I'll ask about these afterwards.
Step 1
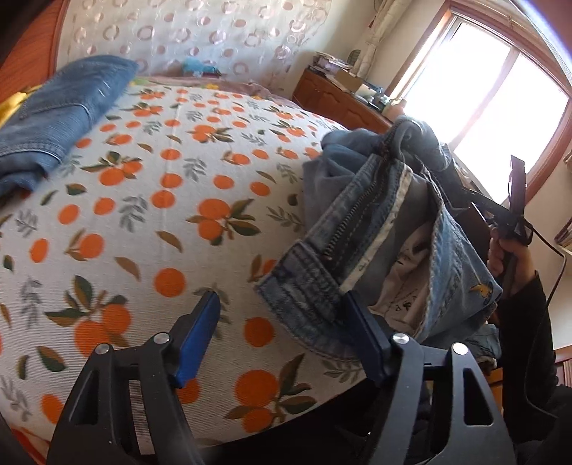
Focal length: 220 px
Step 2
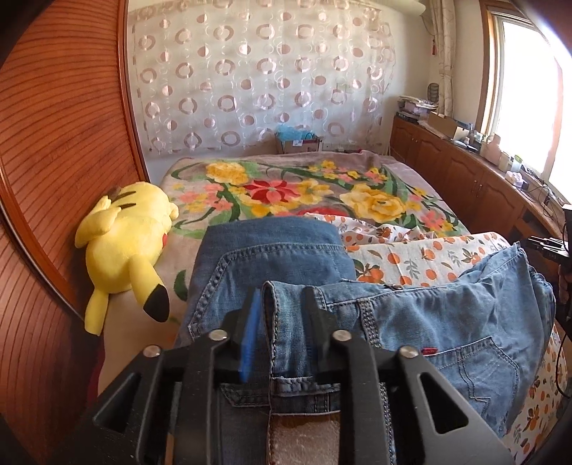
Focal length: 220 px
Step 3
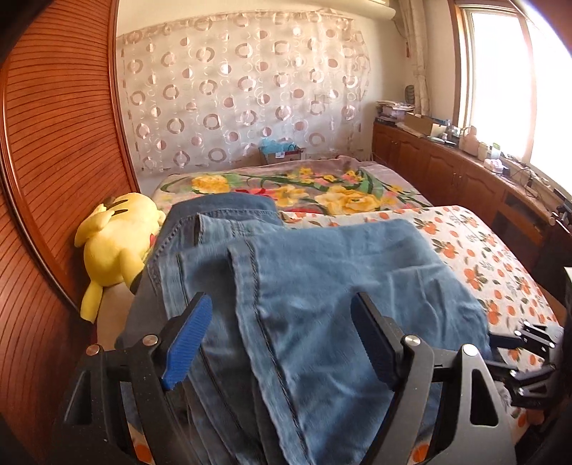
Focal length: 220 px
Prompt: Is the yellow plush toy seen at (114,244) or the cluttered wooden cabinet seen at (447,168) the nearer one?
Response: yellow plush toy

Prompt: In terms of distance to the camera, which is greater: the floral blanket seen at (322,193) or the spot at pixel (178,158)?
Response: spot at pixel (178,158)

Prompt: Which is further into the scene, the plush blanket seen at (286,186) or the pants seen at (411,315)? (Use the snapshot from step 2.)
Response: plush blanket

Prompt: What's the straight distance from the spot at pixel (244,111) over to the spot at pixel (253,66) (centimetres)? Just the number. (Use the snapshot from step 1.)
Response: 179.1

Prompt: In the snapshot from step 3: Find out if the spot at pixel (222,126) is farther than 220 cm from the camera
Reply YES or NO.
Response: NO

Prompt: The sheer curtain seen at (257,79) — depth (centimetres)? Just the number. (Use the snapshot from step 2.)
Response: 135.5

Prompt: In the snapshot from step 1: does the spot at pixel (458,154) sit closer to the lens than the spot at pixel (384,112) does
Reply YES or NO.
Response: YES

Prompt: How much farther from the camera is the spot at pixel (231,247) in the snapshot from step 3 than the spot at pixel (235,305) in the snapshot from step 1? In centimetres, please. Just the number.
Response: 2.3

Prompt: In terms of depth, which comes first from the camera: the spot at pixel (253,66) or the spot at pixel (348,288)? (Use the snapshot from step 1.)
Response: spot at pixel (348,288)

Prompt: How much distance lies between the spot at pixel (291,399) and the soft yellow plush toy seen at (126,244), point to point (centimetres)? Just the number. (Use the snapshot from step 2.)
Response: 45.7

